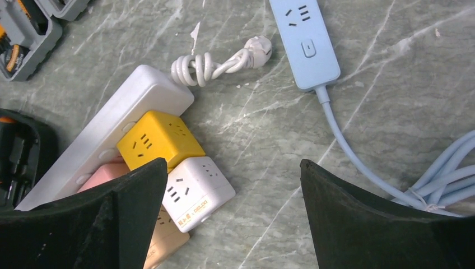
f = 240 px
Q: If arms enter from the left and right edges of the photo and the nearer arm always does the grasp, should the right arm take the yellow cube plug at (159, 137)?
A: no
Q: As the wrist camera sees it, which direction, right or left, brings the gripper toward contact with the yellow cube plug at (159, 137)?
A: left
